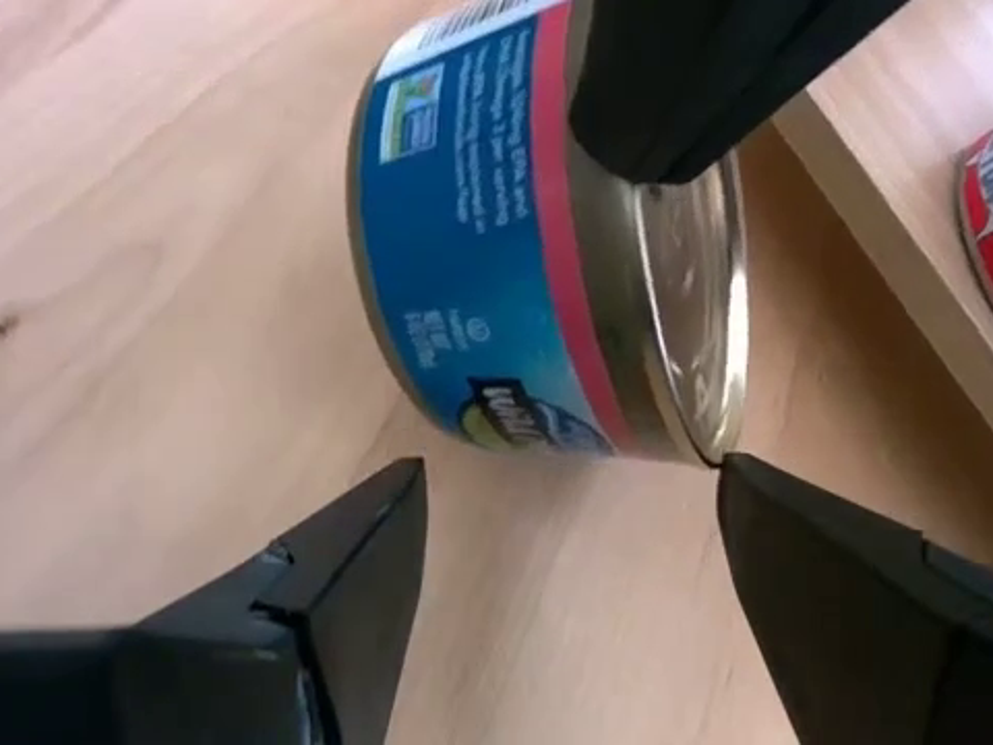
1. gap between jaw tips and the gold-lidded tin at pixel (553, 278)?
About 39 millimetres straight-line.
